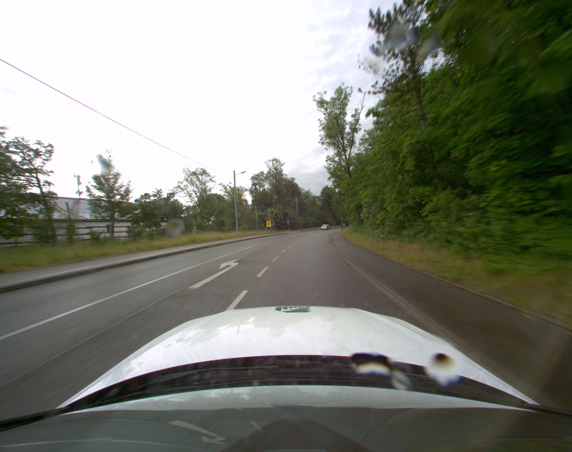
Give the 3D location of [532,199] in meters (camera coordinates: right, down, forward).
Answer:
(5.49, -0.57, 4.84)

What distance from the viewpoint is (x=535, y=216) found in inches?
184

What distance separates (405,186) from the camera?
9552 millimetres

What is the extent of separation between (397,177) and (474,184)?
295 centimetres

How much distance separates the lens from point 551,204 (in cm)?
458

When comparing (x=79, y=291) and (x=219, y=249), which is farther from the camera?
(x=219, y=249)

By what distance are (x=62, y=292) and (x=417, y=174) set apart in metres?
11.9

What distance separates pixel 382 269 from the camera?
20.9ft

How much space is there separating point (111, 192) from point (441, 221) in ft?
80.3

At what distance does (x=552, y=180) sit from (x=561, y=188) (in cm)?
25

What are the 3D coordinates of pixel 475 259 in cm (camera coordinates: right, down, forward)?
(428, 79, 494)

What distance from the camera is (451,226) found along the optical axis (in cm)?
601

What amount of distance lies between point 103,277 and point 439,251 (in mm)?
10001

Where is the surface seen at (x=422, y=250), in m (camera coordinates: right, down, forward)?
(4.39, 0.86, 7.10)

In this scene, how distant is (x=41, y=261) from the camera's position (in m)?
8.83

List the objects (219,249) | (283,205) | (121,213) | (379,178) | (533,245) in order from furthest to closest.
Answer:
(283,205), (121,213), (219,249), (379,178), (533,245)

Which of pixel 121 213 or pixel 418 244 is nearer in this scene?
pixel 418 244

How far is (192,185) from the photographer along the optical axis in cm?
6311

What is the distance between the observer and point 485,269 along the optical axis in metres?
4.31

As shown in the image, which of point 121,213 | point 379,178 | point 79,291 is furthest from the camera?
point 121,213

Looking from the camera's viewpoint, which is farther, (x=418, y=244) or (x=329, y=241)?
(x=329, y=241)

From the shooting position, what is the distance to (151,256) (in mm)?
10255

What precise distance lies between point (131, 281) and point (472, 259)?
348 inches
